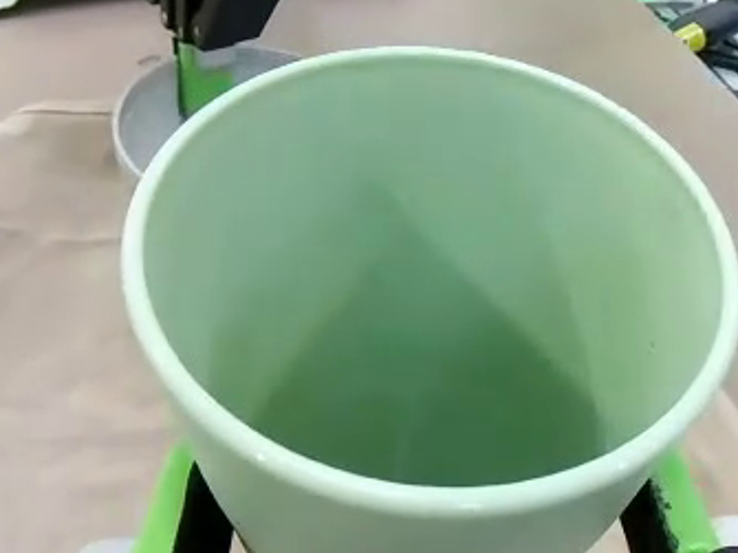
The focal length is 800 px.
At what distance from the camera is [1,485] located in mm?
263

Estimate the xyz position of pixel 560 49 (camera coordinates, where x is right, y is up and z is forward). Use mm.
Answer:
(123, 148, 495)

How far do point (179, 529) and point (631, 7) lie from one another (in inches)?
21.12

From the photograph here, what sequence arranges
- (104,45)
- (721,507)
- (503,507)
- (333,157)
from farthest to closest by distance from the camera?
(104,45) > (721,507) > (333,157) > (503,507)

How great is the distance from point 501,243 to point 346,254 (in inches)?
1.09

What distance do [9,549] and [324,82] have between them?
211mm

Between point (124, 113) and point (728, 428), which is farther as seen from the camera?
point (124, 113)

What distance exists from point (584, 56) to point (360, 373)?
38.9 cm

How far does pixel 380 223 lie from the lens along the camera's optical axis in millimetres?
141

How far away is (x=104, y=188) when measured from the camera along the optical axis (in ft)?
1.240

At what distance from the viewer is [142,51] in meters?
0.481

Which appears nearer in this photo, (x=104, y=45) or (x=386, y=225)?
(x=386, y=225)

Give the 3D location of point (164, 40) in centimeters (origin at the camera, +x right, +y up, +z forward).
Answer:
(-13.5, 14.9, 49.0)

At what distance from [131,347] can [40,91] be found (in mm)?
223

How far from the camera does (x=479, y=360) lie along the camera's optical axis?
157 millimetres

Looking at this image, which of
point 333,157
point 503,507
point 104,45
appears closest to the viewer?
point 503,507

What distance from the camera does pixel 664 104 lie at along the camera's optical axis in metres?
0.450

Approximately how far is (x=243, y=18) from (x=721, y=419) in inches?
9.09

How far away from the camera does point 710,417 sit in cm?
26.2

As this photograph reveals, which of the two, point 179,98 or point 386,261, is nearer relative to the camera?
point 386,261

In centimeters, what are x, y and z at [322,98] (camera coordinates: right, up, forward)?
(-0.8, 2.8, 12.3)

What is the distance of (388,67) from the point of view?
122 millimetres

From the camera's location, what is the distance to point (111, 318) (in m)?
0.321
